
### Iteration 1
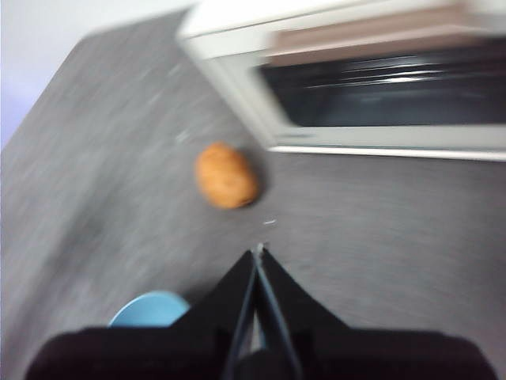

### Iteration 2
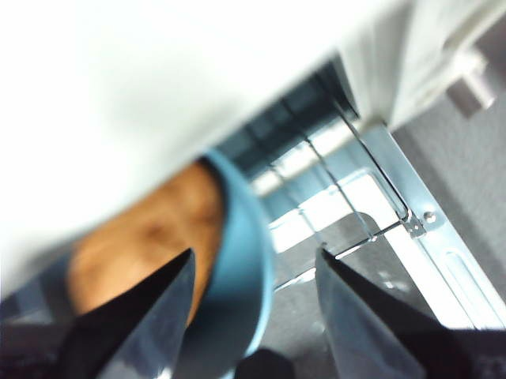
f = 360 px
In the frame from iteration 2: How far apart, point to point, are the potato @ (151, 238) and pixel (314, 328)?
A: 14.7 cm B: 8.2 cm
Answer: A
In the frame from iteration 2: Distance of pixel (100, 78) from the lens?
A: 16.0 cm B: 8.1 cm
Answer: B
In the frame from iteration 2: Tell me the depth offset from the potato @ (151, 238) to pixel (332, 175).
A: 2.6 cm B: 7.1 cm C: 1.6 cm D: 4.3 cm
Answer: B
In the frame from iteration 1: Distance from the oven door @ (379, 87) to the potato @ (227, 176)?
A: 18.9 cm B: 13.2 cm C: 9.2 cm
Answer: A
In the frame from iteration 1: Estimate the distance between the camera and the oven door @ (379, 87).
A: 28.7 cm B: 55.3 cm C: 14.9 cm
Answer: A
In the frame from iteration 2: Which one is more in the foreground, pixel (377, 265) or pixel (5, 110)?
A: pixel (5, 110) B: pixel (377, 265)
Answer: A
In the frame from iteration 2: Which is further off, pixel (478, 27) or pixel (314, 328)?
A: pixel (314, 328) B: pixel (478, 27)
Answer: A
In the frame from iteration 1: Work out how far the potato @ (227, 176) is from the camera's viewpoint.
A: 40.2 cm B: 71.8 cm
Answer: A
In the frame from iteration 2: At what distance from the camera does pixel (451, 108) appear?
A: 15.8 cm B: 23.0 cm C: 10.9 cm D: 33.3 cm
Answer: B
